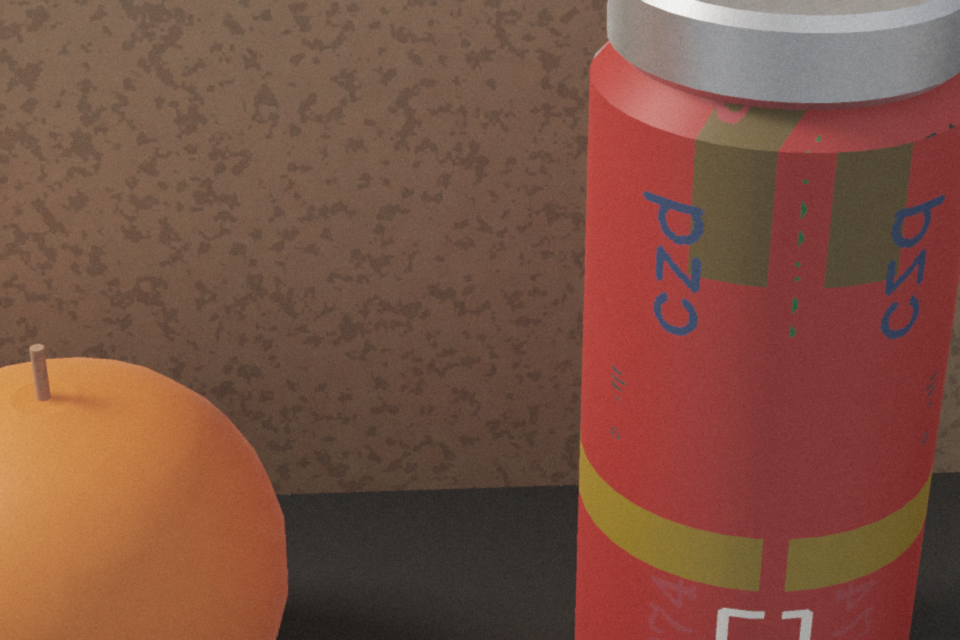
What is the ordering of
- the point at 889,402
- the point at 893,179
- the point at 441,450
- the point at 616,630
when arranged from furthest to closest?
the point at 441,450 > the point at 616,630 > the point at 889,402 > the point at 893,179

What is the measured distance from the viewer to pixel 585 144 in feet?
1.28

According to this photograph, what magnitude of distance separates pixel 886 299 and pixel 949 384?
0.464 ft

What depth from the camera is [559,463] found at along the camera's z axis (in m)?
0.43

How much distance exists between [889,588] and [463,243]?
12.4 centimetres

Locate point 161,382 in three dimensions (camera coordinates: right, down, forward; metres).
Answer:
(-0.059, 0.012, 0.338)

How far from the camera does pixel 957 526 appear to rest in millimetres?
416

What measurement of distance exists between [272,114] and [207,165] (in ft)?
0.06

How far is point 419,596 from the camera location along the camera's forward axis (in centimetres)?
39.4

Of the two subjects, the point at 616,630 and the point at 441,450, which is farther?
the point at 441,450

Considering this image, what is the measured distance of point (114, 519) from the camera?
1.005 ft

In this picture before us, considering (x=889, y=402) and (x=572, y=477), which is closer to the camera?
(x=889, y=402)

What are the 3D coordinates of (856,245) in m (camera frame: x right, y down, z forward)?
(0.058, -0.012, 0.283)

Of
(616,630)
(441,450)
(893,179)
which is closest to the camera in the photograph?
(893,179)

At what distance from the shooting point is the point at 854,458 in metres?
0.30

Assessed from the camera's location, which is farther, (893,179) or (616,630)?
(616,630)

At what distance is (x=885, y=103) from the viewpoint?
0.28m

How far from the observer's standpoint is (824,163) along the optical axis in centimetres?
27.5

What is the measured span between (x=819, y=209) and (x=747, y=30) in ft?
0.10

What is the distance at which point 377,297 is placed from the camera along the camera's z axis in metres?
0.40

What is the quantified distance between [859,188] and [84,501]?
0.449 ft

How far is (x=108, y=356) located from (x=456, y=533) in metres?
0.09

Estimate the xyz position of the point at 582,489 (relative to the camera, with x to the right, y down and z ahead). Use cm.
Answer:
(1.9, 3.1, 33.8)
